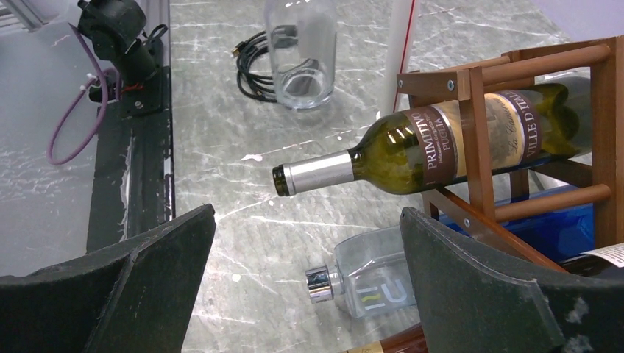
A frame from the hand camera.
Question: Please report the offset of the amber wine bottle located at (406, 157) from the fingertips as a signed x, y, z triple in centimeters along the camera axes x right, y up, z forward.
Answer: (7.7, 3.3, 10.9)

